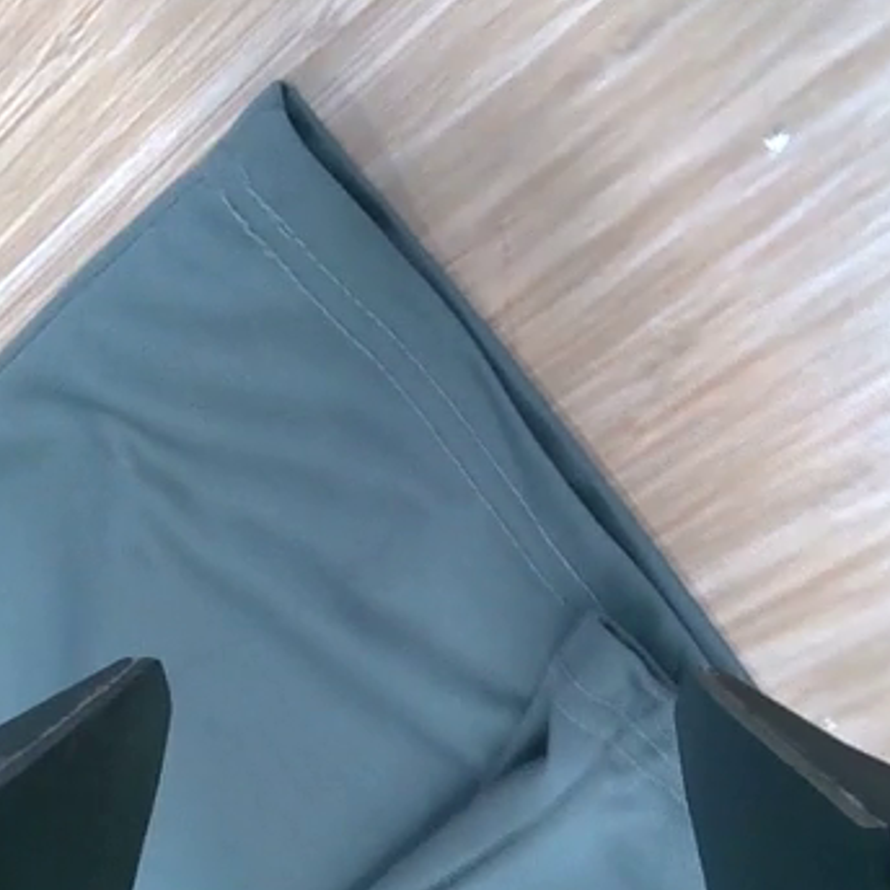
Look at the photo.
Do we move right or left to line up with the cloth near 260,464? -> left
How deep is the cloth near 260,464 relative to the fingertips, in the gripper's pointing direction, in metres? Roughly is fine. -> 0.08
